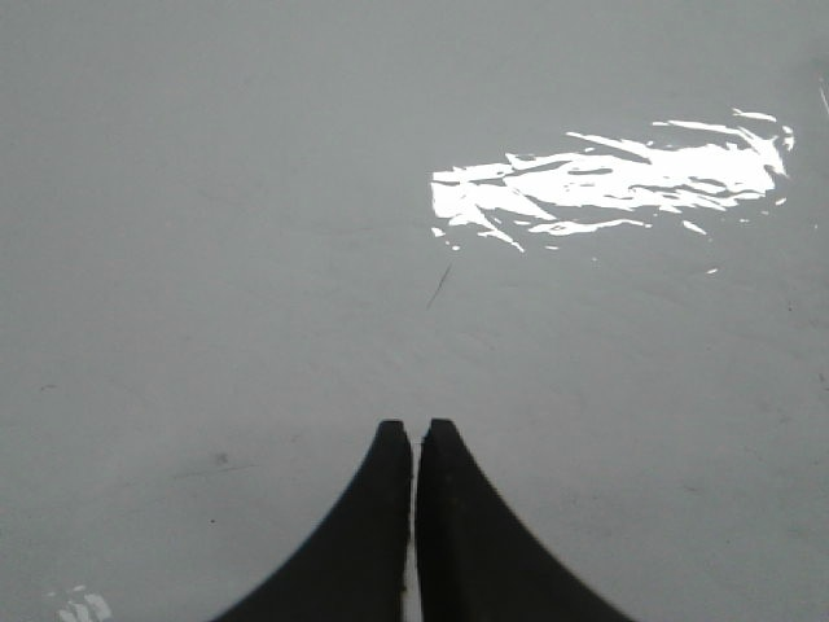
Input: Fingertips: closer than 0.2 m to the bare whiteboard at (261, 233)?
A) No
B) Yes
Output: B
